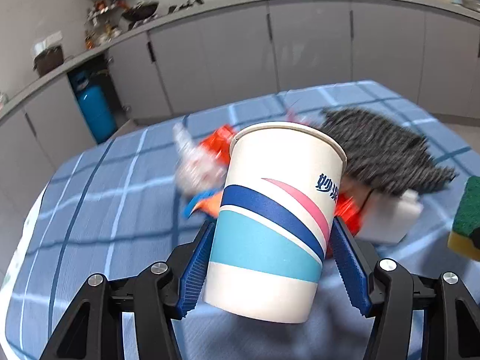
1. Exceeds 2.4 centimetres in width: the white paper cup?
Yes
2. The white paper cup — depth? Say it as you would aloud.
Ten centimetres
